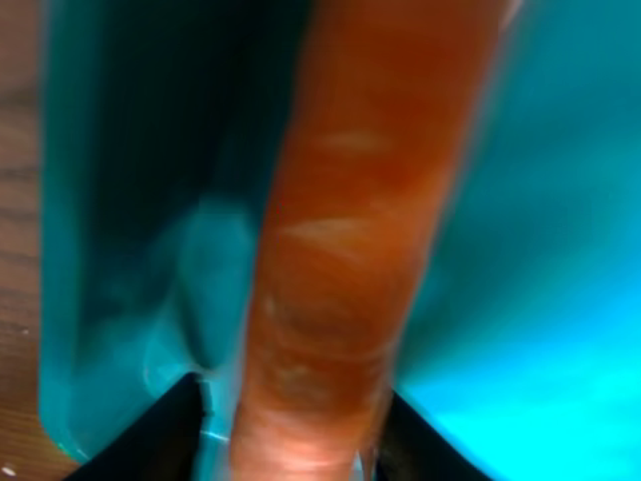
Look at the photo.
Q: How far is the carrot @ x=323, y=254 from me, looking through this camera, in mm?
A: 61
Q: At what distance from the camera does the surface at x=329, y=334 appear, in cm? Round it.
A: 7
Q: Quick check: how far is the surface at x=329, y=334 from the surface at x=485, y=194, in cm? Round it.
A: 3
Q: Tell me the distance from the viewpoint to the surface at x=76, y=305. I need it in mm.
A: 81
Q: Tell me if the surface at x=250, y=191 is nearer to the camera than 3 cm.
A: nope
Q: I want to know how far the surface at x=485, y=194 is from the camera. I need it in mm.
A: 61
